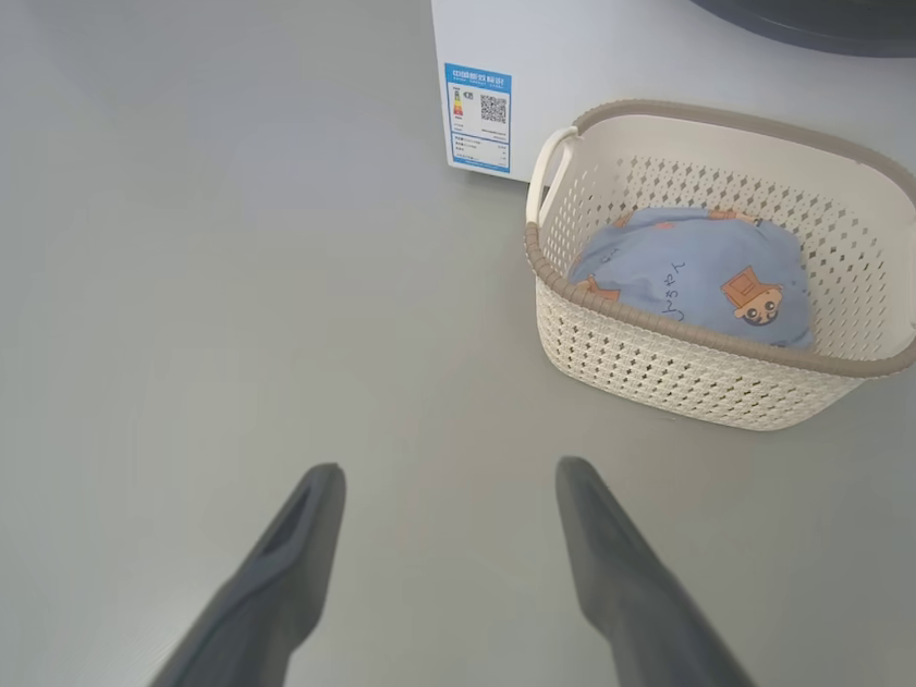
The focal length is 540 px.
- Can you estimate how wide the blue label sticker actually is? [cm] A rough figure will do.
- 6 centimetres
- How far would I have to move to get from the basket to the blue label sticker in a straight line? [cm] A rough figure will do.
- 31 centimetres
- Which of these two is further from the camera: the white washing machine, the blue label sticker?
- The blue label sticker
- What's the distance to the basket from the camera position? [cm] A rough figure will do.
- 39 centimetres
